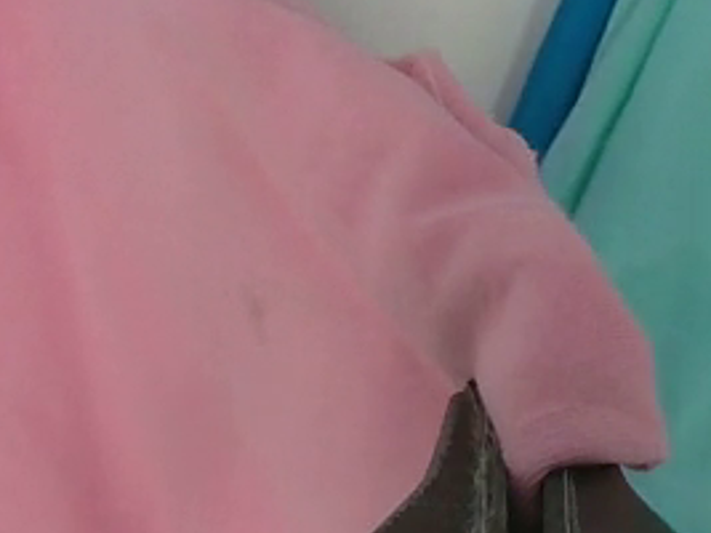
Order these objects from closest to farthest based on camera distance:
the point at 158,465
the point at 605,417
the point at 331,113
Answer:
the point at 605,417 → the point at 331,113 → the point at 158,465

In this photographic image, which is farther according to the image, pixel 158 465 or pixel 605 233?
pixel 605 233

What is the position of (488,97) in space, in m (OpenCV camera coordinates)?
(0.043, -0.054, 0.331)

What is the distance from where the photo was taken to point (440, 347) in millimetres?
147

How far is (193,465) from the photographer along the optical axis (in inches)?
9.50

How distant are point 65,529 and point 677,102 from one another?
0.199 m

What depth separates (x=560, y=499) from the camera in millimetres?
103

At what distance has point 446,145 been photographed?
16.0cm

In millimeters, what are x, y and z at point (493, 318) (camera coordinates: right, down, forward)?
(18, 7, 135)

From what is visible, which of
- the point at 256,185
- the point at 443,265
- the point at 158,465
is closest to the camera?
the point at 443,265

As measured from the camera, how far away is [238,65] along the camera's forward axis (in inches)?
8.58

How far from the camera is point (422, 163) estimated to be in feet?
0.532

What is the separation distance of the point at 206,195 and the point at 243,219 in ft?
0.039

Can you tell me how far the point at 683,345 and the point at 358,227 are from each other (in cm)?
15.8

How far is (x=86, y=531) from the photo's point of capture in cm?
25.6

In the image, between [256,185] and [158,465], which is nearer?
[256,185]

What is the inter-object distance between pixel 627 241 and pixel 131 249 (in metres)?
0.136

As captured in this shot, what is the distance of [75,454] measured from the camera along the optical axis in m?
0.258

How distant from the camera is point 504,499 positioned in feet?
0.345

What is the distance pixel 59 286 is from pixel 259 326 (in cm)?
6.3

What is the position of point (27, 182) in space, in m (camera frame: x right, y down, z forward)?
(-0.076, -0.020, 0.264)

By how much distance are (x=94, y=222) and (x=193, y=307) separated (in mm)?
34

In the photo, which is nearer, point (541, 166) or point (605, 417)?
point (605, 417)
